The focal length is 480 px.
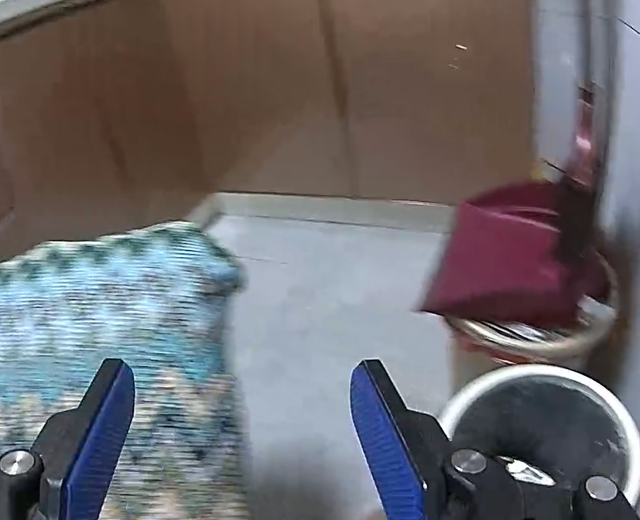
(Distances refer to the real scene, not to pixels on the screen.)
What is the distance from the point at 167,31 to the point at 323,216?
664 mm

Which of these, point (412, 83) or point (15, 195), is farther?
point (412, 83)

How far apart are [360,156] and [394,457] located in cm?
112.7

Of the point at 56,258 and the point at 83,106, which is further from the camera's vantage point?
the point at 83,106

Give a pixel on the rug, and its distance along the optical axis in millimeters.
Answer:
(158, 446), 282 millimeters

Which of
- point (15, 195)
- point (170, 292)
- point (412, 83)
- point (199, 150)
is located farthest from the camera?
point (199, 150)

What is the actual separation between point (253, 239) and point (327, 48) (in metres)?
0.572

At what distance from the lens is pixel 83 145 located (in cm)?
92.4

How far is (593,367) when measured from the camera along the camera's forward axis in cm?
75.1

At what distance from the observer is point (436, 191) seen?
1159 mm

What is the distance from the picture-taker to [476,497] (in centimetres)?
7.4

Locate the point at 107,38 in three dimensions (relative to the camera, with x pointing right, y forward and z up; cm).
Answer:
(-47.3, 93.3, 51.6)

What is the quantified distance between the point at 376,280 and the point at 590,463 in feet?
2.273

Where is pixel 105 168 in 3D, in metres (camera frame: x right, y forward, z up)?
(-0.484, 0.994, 0.211)

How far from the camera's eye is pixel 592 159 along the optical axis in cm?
45.5

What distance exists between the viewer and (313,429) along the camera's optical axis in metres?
0.822

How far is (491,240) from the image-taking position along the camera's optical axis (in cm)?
68.9

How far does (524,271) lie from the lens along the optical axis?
0.617 metres
